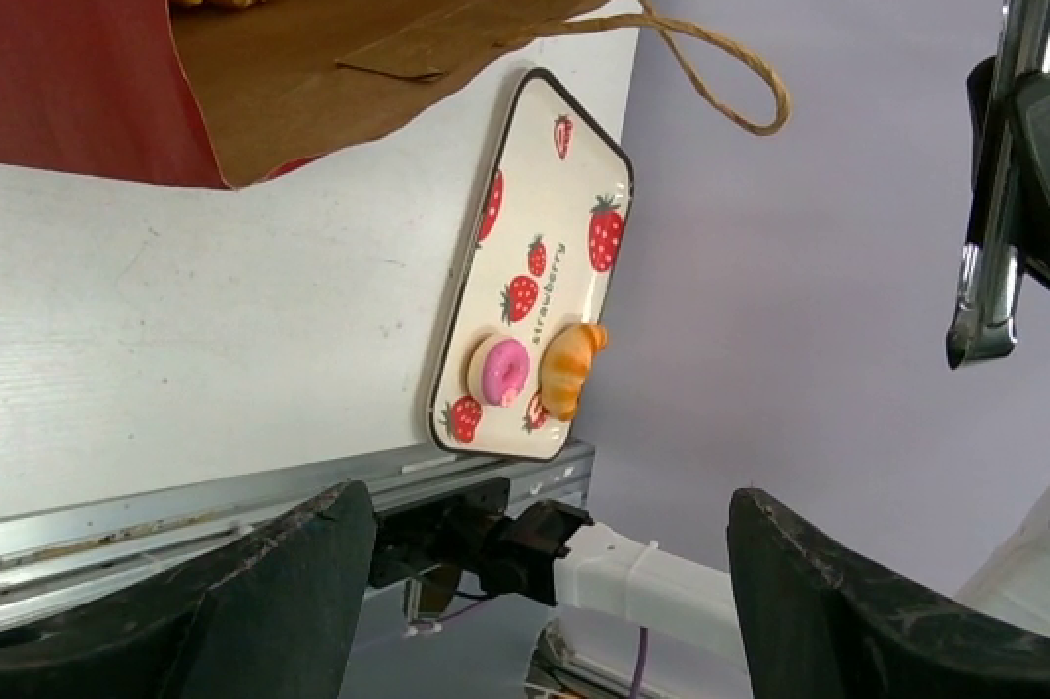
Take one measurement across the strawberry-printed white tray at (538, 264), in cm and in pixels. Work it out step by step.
Physical size ≈ 35.8 cm
Edges: (487, 454), (580, 108)
Apparent size = √((580 - 487)² + (454 - 108)²) = 358 px
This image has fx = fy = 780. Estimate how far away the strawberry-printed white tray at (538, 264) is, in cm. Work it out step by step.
Depth = focal length · physical size / apparent size = 780 · 35.8 / 358 = 78.0 cm
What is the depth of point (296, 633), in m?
0.11
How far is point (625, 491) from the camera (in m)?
0.99
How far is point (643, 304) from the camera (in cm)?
94.0
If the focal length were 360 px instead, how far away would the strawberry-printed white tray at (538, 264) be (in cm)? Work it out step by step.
Depth = focal length · physical size / apparent size = 360 · 35.8 / 358 = 36.0 cm
